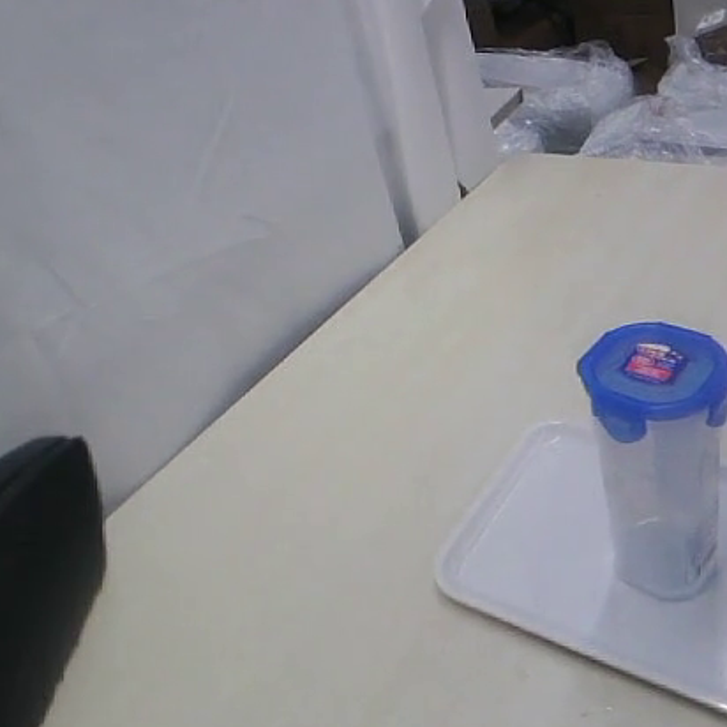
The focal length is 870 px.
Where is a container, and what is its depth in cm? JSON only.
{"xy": [659, 380], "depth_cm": 51.3}
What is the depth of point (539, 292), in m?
0.953
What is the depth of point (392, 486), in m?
0.739
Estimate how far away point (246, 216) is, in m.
0.877
